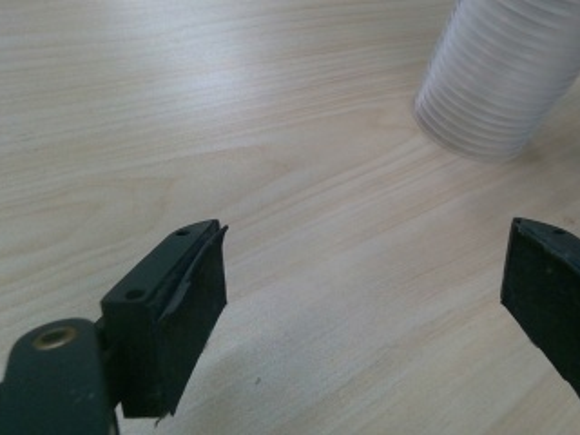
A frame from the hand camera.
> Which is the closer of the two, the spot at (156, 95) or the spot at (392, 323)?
spot at (392, 323)
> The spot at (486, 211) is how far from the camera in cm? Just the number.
19.0
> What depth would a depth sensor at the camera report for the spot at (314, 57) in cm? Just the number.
25.0
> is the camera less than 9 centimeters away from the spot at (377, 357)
nope
